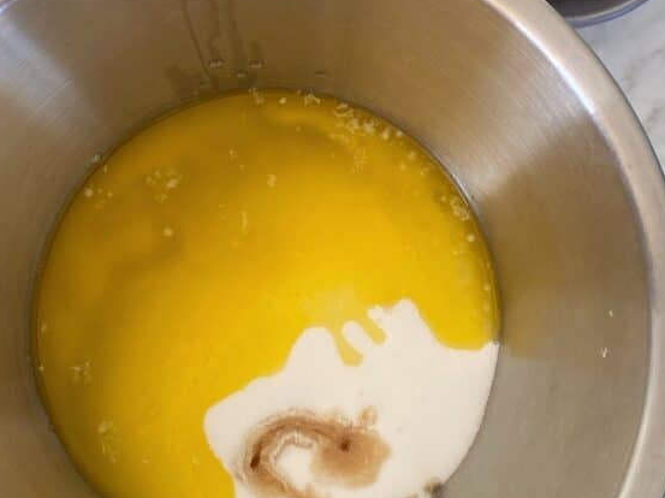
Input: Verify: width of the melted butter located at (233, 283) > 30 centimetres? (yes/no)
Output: No
